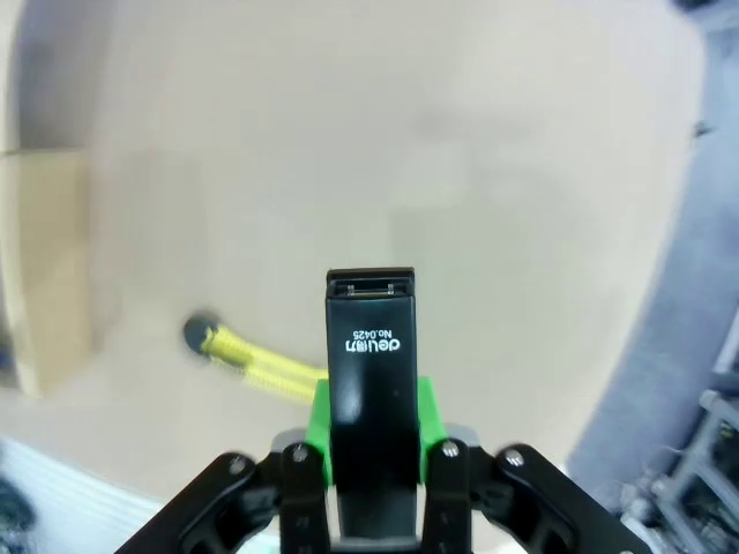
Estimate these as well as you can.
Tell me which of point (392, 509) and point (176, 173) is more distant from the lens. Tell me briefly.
Point (176, 173), by depth.

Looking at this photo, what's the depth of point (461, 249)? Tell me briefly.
0.288 meters.

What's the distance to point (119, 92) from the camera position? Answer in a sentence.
I'd say 0.241 meters.

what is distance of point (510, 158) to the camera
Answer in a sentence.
I'd estimate 0.269 meters.

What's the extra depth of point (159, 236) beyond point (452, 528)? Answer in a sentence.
My estimate is 0.200 meters.

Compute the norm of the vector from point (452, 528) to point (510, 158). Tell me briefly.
Approximately 0.250 meters.

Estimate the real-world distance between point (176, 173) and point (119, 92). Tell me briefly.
About 0.079 meters apart.

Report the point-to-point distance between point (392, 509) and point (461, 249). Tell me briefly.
Looks like 0.203 meters.

